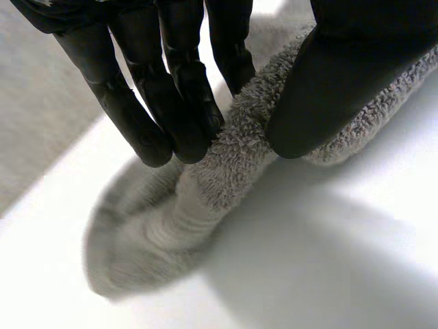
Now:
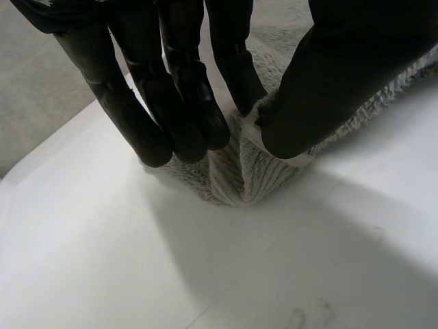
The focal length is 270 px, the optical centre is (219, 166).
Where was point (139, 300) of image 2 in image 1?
out of view
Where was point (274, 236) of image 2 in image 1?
out of view
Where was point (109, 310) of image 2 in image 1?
out of view
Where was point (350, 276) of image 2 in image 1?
out of view
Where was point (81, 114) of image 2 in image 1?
[52, 170]
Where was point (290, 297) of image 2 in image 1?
out of view
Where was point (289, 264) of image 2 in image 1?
out of view
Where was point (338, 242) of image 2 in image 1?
out of view
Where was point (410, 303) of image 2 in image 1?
out of view
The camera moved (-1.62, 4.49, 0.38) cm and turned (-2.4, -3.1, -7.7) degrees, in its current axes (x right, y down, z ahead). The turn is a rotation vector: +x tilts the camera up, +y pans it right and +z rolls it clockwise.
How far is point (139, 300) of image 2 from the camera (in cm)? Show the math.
Match in image 1: out of view, so can't triangulate
Depth by eye ≈ 13.5 cm
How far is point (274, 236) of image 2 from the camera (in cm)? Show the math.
Match in image 1: out of view, so can't triangulate
Depth by eye ≈ 11.8 cm
